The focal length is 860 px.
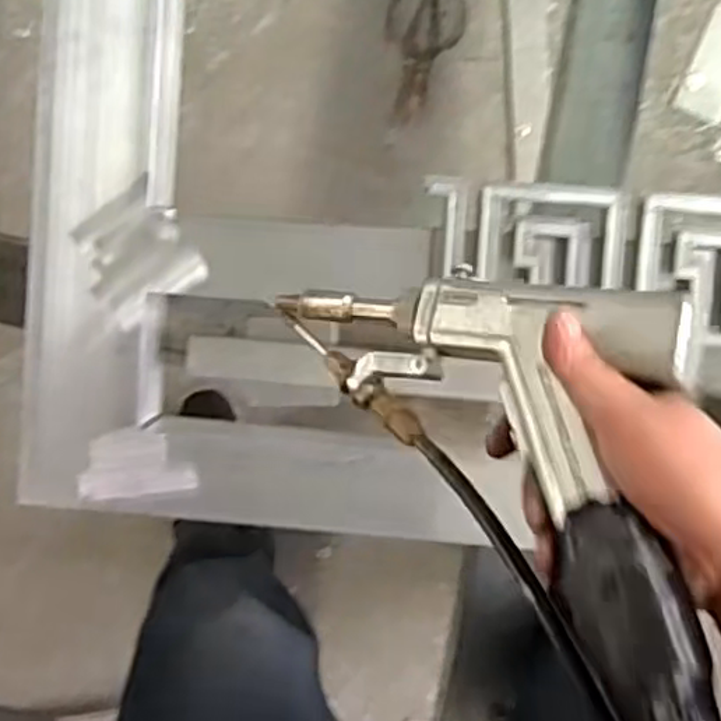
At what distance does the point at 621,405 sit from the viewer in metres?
0.363

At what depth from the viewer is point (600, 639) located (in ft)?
1.153

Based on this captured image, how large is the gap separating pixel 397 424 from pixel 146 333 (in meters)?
0.359

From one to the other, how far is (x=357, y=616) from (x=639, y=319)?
102.8 cm

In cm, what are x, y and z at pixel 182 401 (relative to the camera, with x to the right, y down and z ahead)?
(-25.4, 5.4, 124.4)

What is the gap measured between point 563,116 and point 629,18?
109 millimetres

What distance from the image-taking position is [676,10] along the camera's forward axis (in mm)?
1121

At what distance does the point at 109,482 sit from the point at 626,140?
0.577m

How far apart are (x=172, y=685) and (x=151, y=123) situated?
1.487 feet

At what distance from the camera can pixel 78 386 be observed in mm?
743

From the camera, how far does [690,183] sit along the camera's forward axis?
118.5 cm

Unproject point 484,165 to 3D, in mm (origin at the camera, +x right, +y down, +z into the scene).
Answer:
(171, -273, 1173)

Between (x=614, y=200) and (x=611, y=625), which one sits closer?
(x=611, y=625)

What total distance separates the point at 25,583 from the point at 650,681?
1.207 meters

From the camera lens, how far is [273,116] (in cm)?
118.7

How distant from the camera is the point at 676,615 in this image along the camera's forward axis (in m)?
0.351

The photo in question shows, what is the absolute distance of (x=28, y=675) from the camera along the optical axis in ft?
4.448

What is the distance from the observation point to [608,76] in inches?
32.20

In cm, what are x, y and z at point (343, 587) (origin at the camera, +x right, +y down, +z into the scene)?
(-2.5, 33.2, 132.1)
